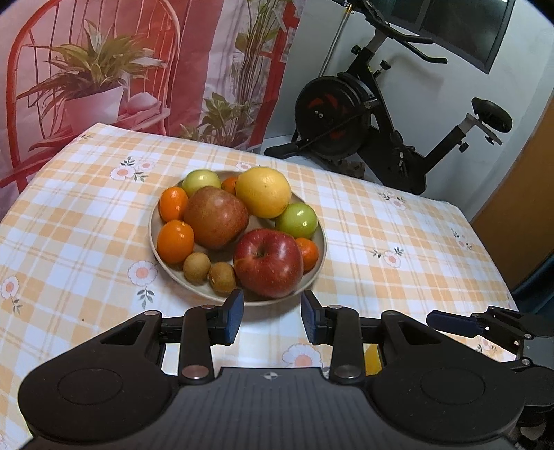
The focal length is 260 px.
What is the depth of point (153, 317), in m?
0.09
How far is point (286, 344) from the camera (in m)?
0.23
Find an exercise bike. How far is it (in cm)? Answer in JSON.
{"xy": [364, 114], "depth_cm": 113.1}
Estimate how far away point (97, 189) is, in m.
0.29
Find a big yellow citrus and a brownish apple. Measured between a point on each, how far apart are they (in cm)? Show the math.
Big yellow citrus: at (263, 192), depth: about 26.4 cm
Brownish apple: at (216, 216), depth: about 23.4 cm
Difference across the image: about 5.0 cm
Depth difference = 26.4 - 23.4 = 3.0 cm
Distance = sqrt(difference across the image^2 + depth difference^2) = sqrt(5.0^2 + 3.0^2) = 5.8 cm
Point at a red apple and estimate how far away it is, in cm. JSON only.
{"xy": [268, 263], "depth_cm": 21.3}
